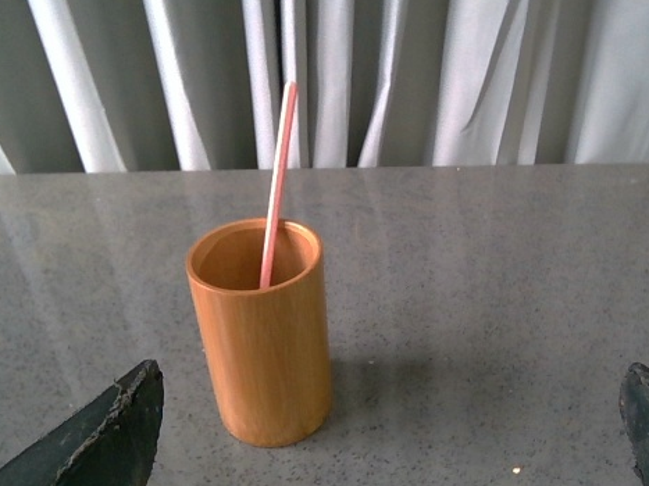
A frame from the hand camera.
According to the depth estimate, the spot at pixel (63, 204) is 26.2 in from the camera.
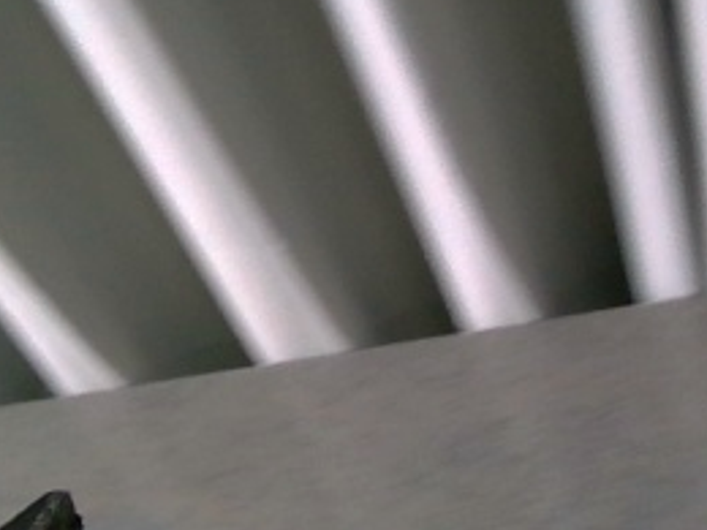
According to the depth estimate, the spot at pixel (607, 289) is 23.7 in from the camera.
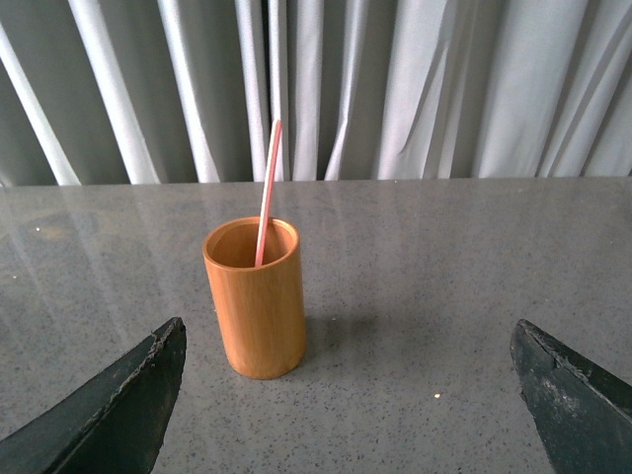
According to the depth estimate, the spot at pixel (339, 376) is 14.4 in from the camera.
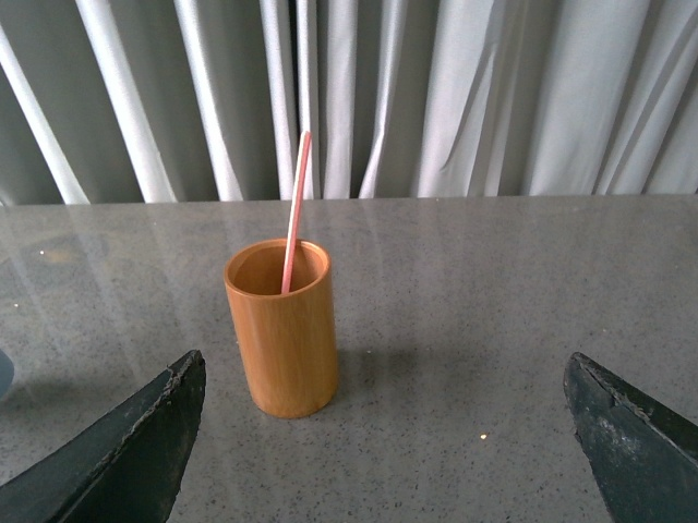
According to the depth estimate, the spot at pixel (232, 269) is 13.0 in from the camera.
